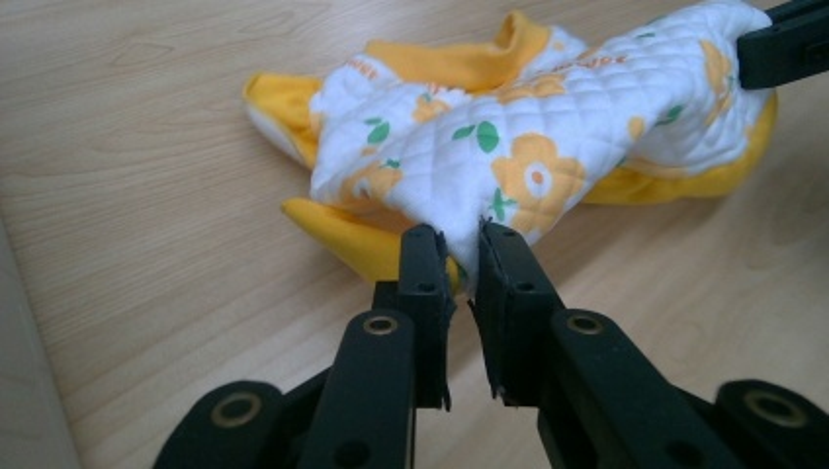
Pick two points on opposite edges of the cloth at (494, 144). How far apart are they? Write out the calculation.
True size ~ 19.6 cm
Edge pixels: (311, 183), (759, 90)
Apparent size = sqrt((759 - 311)**2 + (183 - 90)**2) = 458 px
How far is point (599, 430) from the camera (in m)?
0.05
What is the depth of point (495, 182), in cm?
11.0
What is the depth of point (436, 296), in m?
0.07
